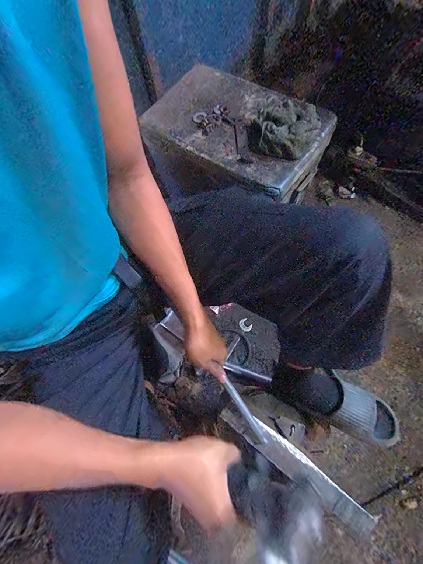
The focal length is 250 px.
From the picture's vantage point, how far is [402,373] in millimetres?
798

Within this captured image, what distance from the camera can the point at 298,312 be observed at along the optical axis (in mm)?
777

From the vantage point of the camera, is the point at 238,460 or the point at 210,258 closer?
the point at 238,460

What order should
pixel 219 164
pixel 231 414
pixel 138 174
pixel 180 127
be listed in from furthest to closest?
1. pixel 180 127
2. pixel 219 164
3. pixel 231 414
4. pixel 138 174

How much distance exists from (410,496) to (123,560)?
80.9 cm

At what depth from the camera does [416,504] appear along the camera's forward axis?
26.63 inches

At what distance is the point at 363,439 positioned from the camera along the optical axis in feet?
2.44

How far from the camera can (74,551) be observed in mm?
663

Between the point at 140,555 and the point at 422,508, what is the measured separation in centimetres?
78.8

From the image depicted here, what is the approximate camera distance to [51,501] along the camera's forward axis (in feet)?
2.34

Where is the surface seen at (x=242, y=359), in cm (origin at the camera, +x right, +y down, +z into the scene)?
(10.4, 26.2, 83.7)

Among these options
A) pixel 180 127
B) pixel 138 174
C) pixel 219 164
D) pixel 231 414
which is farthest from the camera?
pixel 180 127

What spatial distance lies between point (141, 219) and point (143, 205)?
1.9cm

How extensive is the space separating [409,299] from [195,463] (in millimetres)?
946

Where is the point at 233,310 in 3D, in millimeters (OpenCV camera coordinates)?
(79, 102, 884)

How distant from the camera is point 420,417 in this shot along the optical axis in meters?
0.76

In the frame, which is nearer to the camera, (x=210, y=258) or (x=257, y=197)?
(x=257, y=197)

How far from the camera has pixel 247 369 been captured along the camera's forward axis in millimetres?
806

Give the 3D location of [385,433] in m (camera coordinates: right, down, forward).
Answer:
(0.378, 0.329, 0.536)

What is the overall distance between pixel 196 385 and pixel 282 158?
0.71 m

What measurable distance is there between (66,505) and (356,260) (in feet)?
3.65

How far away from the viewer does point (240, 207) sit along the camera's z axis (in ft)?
2.33

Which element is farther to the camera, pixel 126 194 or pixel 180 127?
pixel 180 127
